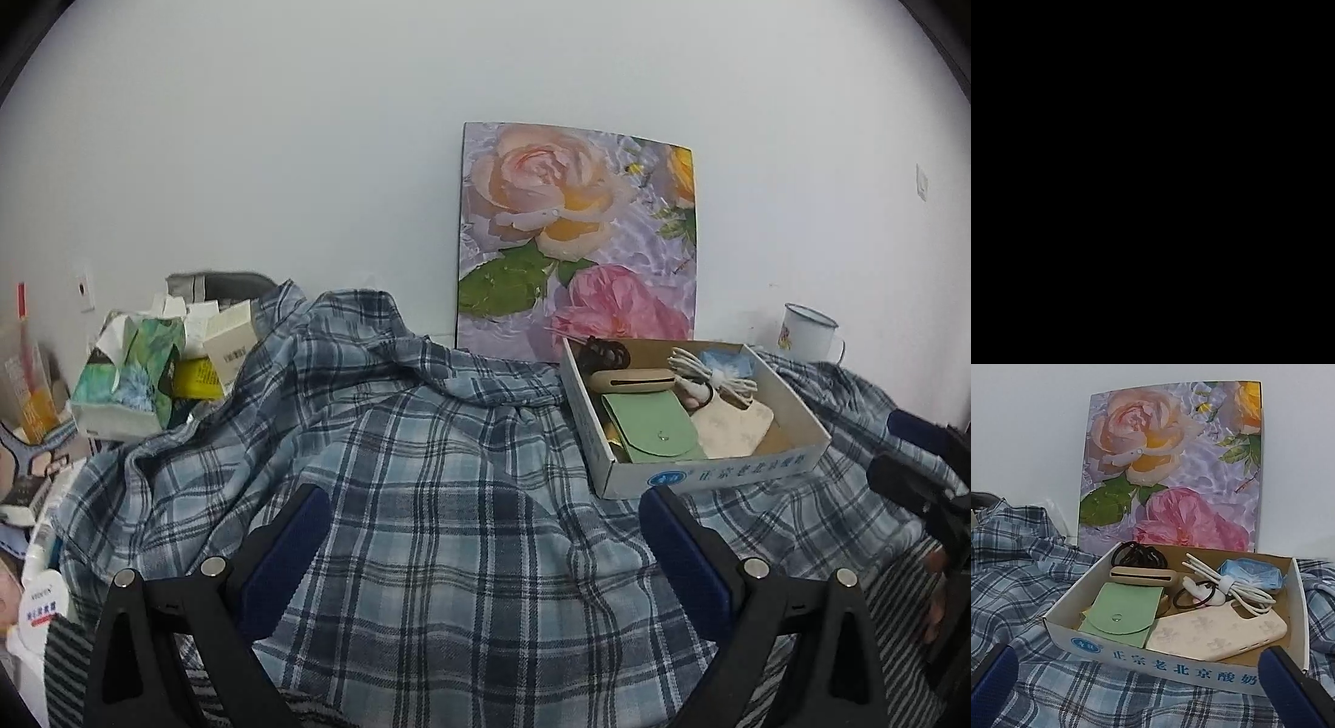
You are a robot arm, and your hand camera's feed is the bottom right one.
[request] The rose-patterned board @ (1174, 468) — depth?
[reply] 421 mm.
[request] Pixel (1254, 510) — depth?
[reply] 383 mm.
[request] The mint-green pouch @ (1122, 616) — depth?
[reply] 280 mm.
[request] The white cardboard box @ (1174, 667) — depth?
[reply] 217 mm.
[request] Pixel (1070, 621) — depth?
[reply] 293 mm.
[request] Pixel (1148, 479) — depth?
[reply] 439 mm.
